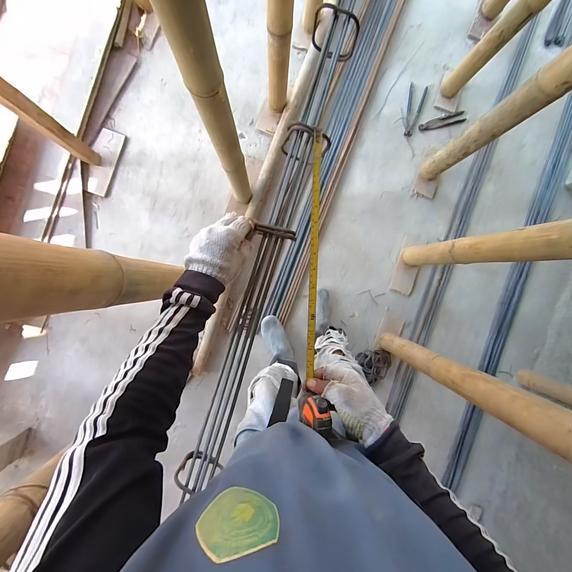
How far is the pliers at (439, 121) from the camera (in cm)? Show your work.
Edges: (418, 128), (465, 116)
Physical size across the line of sight ≈ 23.7 cm
Apparent size = √((465 − 418)² + (128 − 116)²) = 49 px
Focal length ≈ 290 px
Depth = focal length × physical size / apparent size = 290 × 23.7 / 49 = 140.3 cm
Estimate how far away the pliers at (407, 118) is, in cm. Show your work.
Edges: (413, 85), (403, 135)
Physical size across the line of sight ≈ 24.8 cm
Apparent size = √((413 − 403)² + (135 − 85)²) = 51 px
Depth = focal length × physical size / apparent size = 290 × 24.8 / 51 = 141.0 cm
